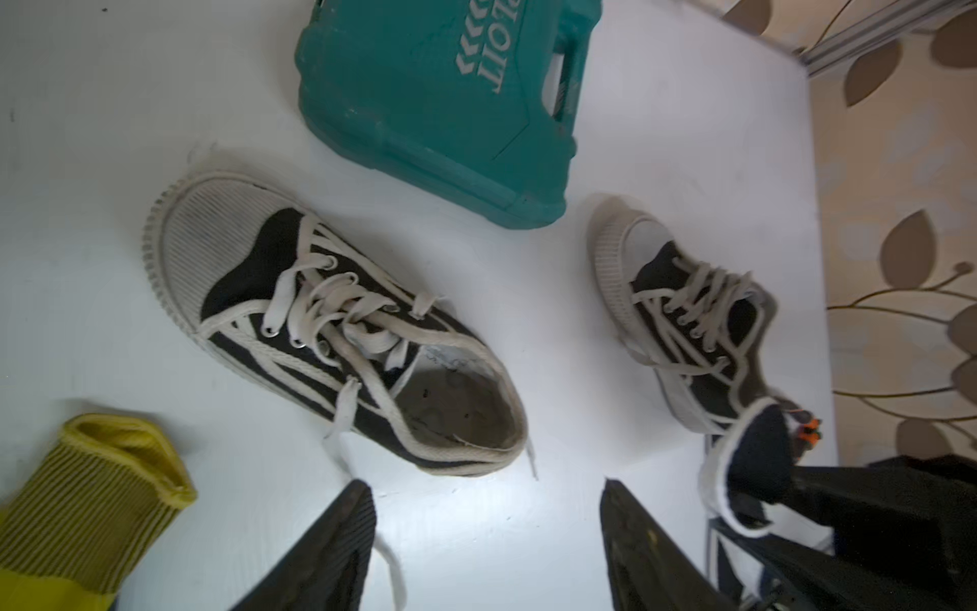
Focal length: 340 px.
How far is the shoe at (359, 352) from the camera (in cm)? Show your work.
Physical size ≈ 22.0 cm
Opposite edges: (154, 206), (512, 461)
Size in the image = √((512 - 154)² + (461 - 206)²) = 440 px
Distance = focal length · physical size / size in the image = 340 · 22.0 / 440 = 17.0 cm
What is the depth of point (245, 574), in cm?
20.3
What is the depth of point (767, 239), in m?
0.476
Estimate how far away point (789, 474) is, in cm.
18.4
